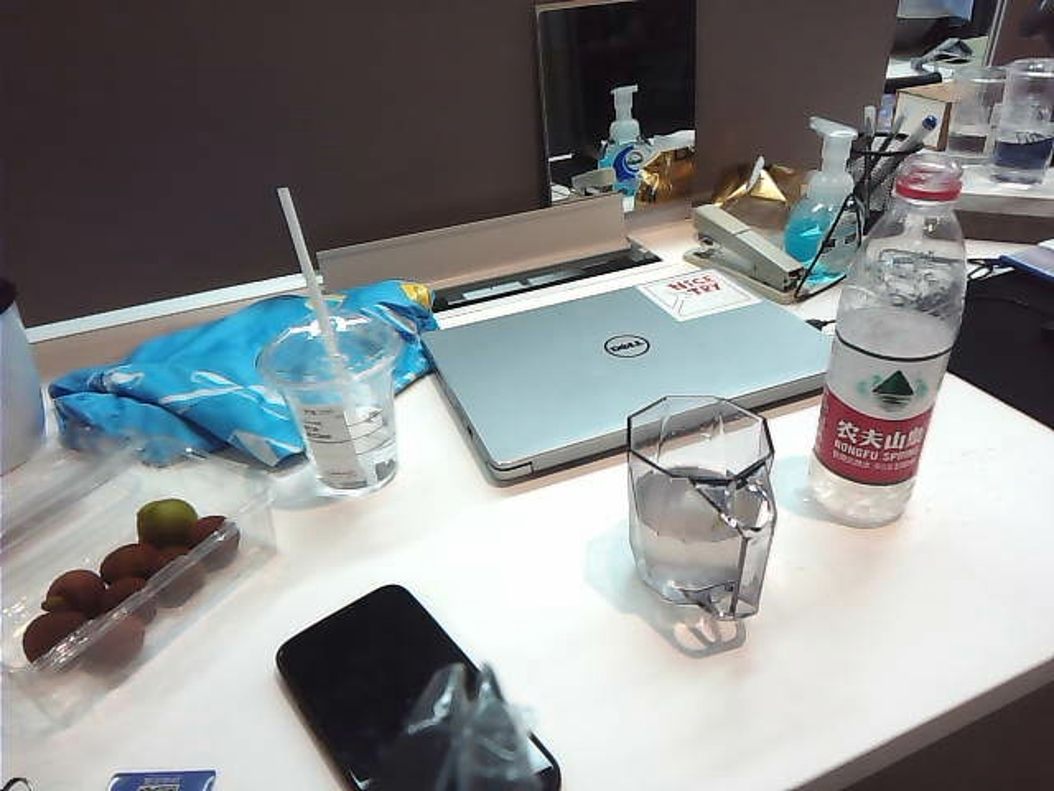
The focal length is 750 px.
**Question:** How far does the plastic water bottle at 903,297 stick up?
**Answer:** approximately 218 mm

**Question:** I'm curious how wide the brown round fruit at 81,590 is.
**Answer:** approximately 30 mm

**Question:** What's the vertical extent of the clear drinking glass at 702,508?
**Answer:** approximately 102 mm

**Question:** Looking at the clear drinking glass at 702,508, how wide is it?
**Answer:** approximately 79 mm

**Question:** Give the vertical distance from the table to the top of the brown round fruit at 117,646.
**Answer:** approximately 39 mm

